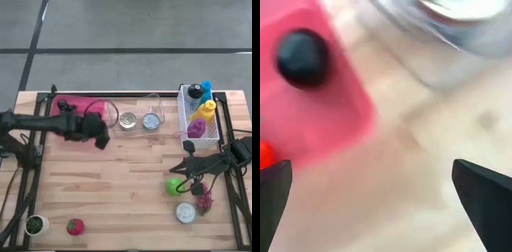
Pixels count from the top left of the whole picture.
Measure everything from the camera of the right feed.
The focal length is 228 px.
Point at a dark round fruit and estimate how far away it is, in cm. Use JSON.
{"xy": [302, 57], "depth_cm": 19.9}
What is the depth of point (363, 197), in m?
0.22
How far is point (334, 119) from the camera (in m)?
0.24
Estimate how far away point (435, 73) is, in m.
0.23
